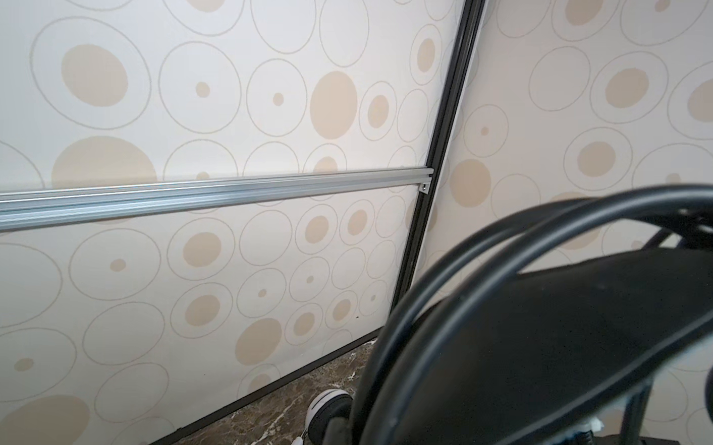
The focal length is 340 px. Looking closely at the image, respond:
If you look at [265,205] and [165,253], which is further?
[265,205]

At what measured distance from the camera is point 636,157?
571 mm

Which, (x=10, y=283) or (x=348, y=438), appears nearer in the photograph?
(x=348, y=438)

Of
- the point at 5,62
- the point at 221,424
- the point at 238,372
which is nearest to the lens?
the point at 5,62

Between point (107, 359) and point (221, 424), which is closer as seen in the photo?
point (107, 359)

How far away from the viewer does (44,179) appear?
0.382 meters

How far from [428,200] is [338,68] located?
400 mm

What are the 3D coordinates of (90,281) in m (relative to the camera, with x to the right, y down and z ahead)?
(-0.352, 0.074, 0.448)

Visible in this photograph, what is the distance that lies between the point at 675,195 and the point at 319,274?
2.262ft

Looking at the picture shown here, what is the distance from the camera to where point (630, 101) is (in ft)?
1.877

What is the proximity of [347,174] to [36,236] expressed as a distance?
1.484ft

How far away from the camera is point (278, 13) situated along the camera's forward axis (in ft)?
1.595

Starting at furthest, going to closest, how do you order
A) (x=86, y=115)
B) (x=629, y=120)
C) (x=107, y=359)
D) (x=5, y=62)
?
(x=629, y=120)
(x=107, y=359)
(x=86, y=115)
(x=5, y=62)

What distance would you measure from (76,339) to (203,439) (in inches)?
10.63

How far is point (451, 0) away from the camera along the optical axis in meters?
0.702

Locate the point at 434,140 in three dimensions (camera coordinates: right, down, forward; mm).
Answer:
(187, -181, 819)

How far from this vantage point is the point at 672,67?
0.531 metres

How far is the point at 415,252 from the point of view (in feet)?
3.010

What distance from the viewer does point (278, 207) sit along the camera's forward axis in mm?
605

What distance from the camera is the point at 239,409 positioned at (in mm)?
649

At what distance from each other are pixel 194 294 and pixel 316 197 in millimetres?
265

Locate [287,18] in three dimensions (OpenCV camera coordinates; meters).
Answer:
(-0.097, -0.267, 0.498)

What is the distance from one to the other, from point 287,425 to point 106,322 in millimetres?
360
